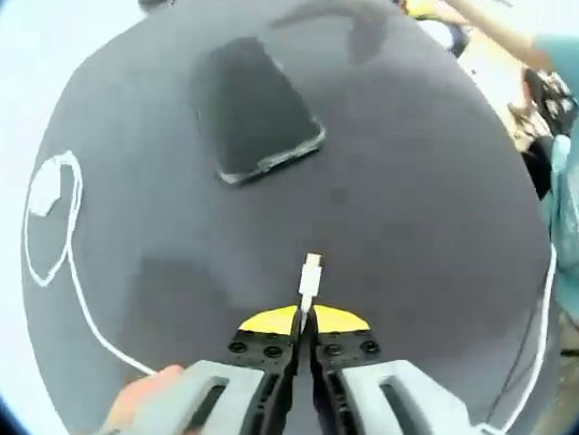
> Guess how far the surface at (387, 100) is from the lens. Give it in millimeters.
It's about 159 millimeters away.
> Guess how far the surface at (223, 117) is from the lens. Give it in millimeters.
It's about 156 millimeters away.
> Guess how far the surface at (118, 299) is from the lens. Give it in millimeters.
It's about 131 millimeters away.
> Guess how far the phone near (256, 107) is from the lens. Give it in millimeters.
It's about 155 millimeters away.
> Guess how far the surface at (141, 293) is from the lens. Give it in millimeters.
It's about 132 millimeters away.
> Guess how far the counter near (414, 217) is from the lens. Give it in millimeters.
It's about 133 millimeters away.
